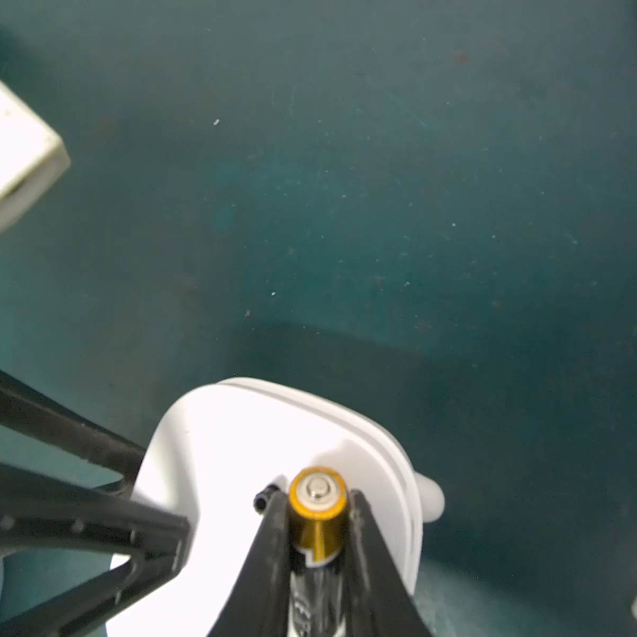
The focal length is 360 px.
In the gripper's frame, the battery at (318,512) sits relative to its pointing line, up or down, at 2.0 centimetres up.
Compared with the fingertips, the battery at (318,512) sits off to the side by 0.2 centimetres right.
